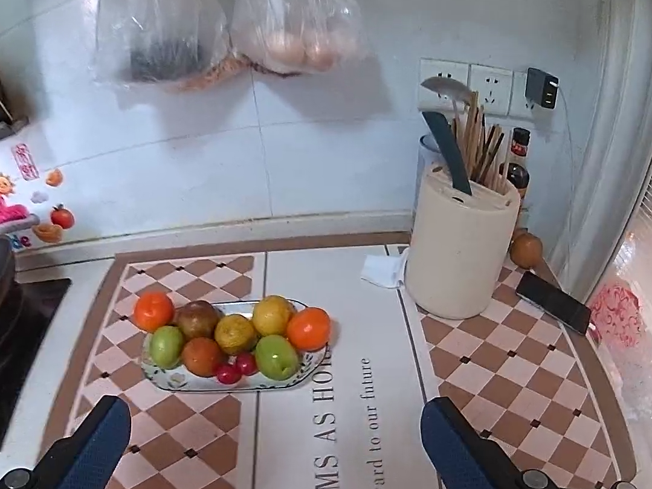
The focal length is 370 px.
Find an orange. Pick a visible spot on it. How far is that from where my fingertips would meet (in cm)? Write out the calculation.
Where the fingertips would meet: pixel (277, 398), depth ≈ 12.9 cm
Orange: pixel (308, 330), depth ≈ 48.6 cm
Forward = object depth − fingertip depth = 48.6 − 12.9 = 35.7 cm
Right of the fingertips ≈ 4.4 cm
Down from the fingertips ≈ 1.0 cm
Total distance = √(forward² + right² + down²) = √(35.7² + 4.4² + 1.0²) = 36.0 cm
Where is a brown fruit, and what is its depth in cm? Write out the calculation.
Location: (201, 355)
Opposite edges: (186, 343), (216, 368)
Size in pixels = √((216 − 186)² + (368 − 343)²) = 39 px
True size ≈ 5.2 cm
Depth = focal length × true size ÷ size in pixels = 370 × 5.2 ÷ 39 = 49.3 cm
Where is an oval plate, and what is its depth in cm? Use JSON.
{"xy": [177, 379], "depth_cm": 51.8}
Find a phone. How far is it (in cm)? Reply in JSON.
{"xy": [553, 300], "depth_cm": 52.8}
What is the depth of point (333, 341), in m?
0.549
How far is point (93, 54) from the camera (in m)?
0.357
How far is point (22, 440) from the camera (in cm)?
46.8
